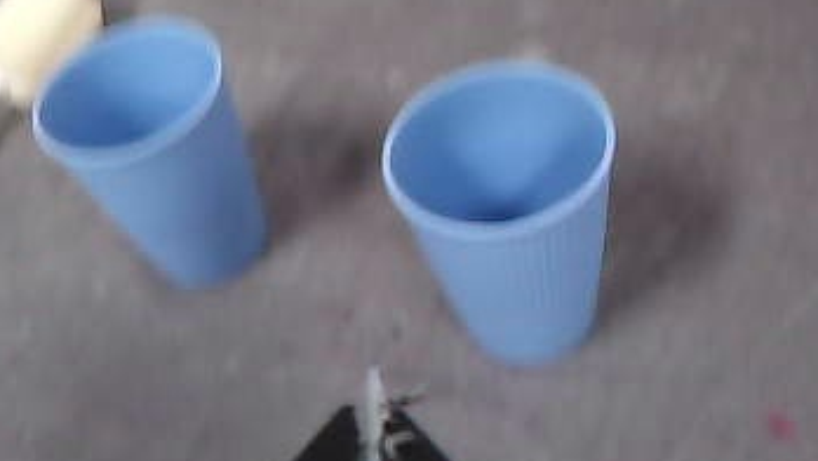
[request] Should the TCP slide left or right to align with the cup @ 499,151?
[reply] Right
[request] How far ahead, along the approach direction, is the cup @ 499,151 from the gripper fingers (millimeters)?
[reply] 291 mm
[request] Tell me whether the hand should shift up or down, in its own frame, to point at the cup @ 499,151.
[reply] Down
